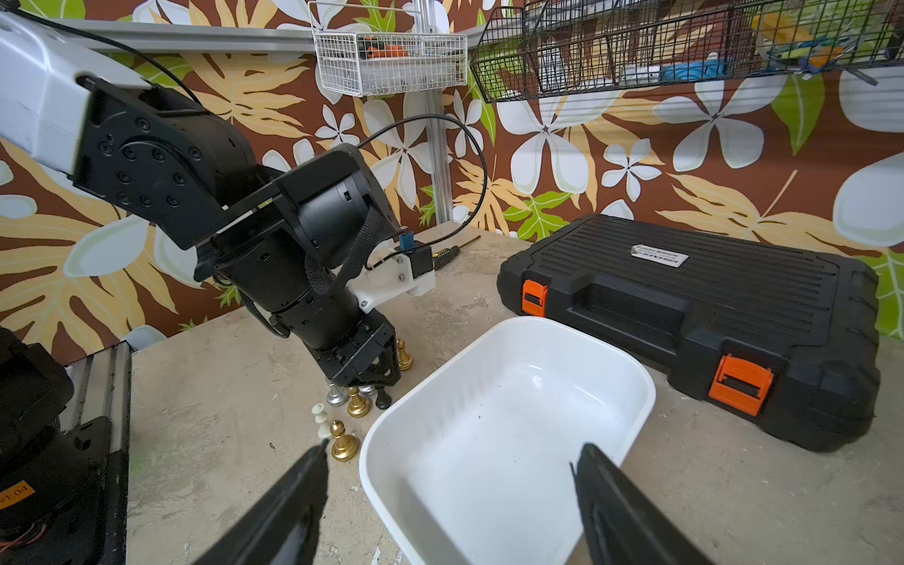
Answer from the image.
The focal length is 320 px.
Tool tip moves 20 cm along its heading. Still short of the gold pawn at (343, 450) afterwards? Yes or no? no
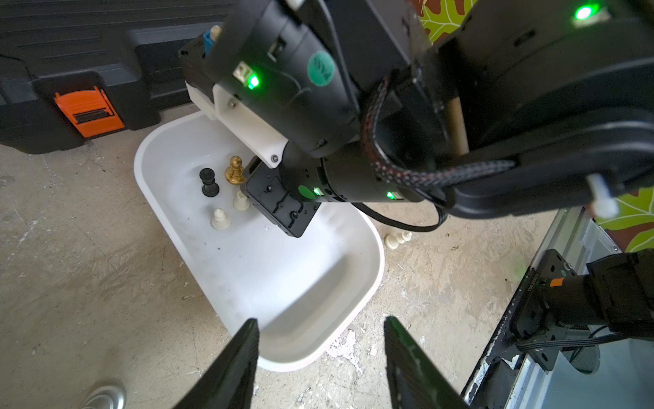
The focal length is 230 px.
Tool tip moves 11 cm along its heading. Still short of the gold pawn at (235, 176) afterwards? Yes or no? yes
